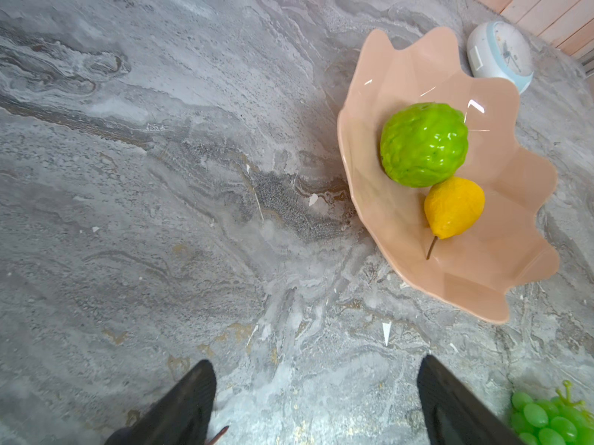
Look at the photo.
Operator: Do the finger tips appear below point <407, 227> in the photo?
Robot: Yes.
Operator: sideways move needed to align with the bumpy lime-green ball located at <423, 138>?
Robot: Close to 3.6 inches right.
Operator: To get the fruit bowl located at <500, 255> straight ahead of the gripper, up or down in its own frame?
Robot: Go down.
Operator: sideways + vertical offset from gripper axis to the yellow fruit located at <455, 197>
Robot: About 5.2 inches right and 0.3 inches up.
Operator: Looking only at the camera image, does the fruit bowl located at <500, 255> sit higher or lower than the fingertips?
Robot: The fruit bowl located at <500, 255> is higher in the camera image.
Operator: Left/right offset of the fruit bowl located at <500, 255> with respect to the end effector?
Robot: Roughly 7.3 inches right.
